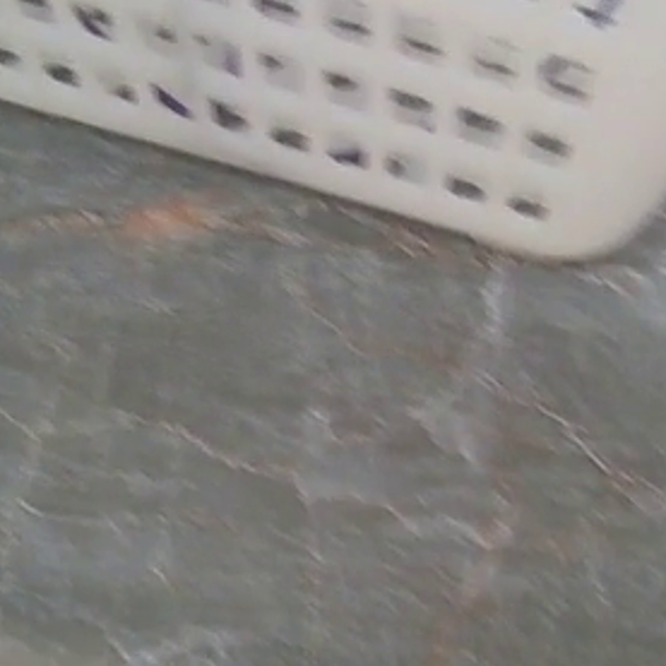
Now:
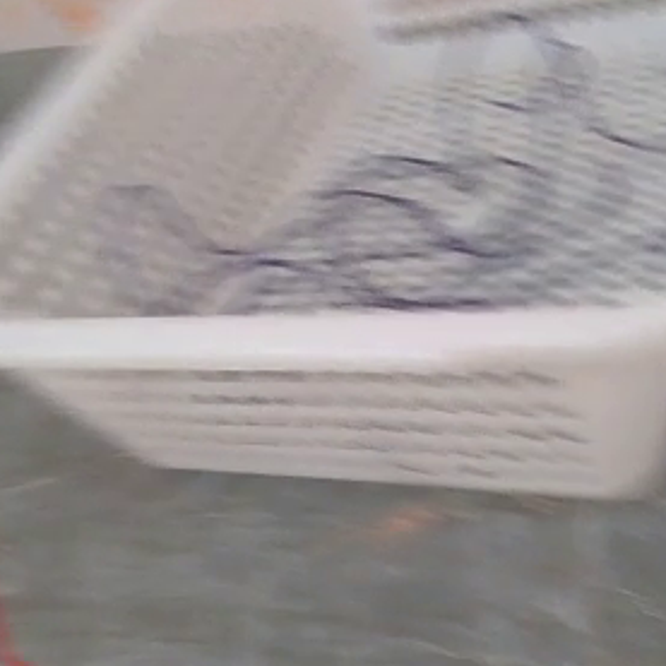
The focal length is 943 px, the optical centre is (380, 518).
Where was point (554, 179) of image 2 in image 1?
out of view
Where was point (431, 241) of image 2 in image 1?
out of view
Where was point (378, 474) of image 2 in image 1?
[142, 120]
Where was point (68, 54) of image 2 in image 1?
out of view
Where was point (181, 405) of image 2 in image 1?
out of view
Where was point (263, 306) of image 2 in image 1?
out of view
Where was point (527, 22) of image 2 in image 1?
out of view
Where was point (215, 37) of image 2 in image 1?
out of view
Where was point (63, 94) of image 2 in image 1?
out of view
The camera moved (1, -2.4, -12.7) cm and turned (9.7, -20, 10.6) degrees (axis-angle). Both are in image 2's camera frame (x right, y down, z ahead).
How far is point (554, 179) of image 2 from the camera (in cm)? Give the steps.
In image 1: out of view, so can't triangulate
Depth: about 39.0 cm
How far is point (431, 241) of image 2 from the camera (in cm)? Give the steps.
In image 1: out of view, so can't triangulate
Depth: about 38.8 cm
